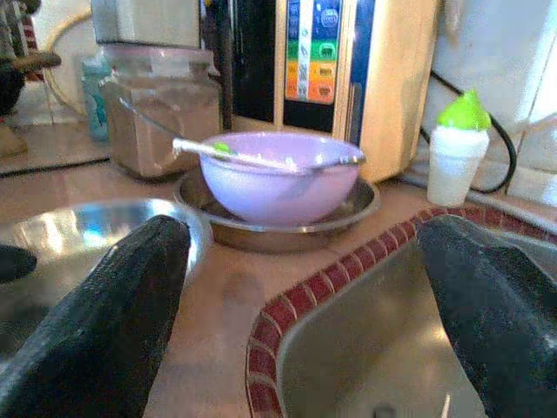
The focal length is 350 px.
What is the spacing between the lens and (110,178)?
1.405 ft

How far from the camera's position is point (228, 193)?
10.69 inches

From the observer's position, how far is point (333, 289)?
9.69 inches

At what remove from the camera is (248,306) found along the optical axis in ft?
0.70

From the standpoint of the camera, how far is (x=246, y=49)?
0.43 metres

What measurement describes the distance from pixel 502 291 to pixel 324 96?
0.33 meters

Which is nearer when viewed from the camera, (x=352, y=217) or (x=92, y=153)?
(x=352, y=217)

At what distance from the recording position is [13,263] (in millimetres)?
191

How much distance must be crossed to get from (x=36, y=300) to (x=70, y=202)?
0.608 ft

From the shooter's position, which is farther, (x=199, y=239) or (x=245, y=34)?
(x=245, y=34)

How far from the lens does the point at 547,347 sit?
0.06 metres

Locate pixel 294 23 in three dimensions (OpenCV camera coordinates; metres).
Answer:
(0.016, -0.193, 0.371)

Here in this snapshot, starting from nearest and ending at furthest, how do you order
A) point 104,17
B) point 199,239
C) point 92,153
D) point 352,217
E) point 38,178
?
point 199,239
point 352,217
point 104,17
point 38,178
point 92,153

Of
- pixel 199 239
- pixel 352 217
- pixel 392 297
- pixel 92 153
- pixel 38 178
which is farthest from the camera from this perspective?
pixel 92 153

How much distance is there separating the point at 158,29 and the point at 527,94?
1.342 feet

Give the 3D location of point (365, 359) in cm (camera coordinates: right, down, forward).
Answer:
(7.6, 13.7, 30.8)

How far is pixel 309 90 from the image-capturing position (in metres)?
0.38

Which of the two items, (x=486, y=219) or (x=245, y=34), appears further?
(x=245, y=34)

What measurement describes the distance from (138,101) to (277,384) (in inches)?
12.35

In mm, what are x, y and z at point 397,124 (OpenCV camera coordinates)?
(126, -86, 373)

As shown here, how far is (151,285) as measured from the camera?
7.2cm

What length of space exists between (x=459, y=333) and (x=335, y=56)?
321 millimetres

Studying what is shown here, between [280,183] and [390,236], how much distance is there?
0.404 feet
